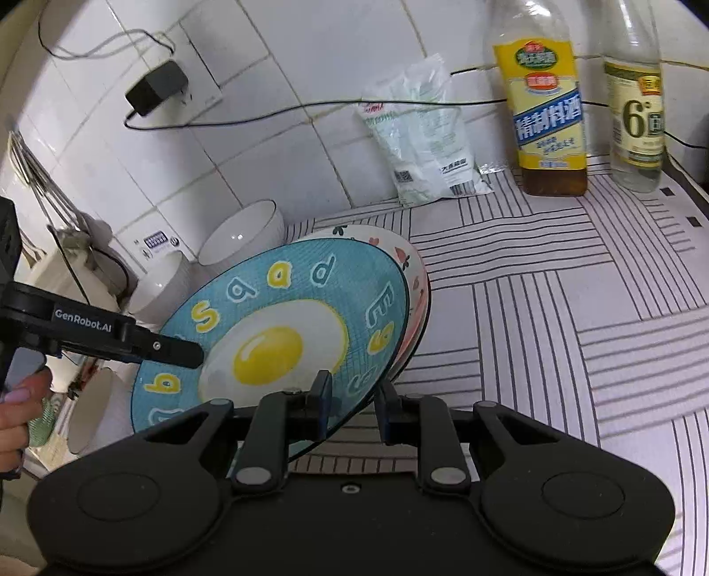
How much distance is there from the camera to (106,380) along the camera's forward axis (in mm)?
326

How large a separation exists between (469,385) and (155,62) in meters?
0.48

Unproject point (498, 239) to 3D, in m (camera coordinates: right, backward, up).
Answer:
(0.136, -0.274, 0.058)

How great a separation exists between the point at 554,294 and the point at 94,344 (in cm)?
30.6

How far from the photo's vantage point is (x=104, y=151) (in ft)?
1.25

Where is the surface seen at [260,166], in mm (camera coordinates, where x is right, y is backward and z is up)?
(-112, -394, 176)

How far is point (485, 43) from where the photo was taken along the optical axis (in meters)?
0.23

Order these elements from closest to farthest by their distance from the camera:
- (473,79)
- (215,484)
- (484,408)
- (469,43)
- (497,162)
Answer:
(215,484), (484,408), (469,43), (473,79), (497,162)

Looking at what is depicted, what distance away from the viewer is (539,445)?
0.200ft

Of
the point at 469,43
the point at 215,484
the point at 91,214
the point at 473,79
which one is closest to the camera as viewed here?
the point at 215,484

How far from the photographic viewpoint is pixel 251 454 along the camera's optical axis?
64mm

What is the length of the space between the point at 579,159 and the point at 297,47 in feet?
1.00

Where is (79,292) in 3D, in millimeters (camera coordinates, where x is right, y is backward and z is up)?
(-496, -463, 19)

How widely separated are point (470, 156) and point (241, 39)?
0.920ft

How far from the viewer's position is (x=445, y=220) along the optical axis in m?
0.32

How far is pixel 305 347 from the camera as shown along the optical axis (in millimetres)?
207

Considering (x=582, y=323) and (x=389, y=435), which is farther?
(x=582, y=323)

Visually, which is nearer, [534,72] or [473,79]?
[534,72]

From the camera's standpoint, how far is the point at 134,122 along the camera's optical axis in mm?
344

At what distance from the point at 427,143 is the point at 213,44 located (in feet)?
0.88

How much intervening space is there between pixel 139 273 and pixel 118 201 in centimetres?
18.3

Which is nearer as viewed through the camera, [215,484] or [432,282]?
[215,484]

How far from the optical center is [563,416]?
164 millimetres
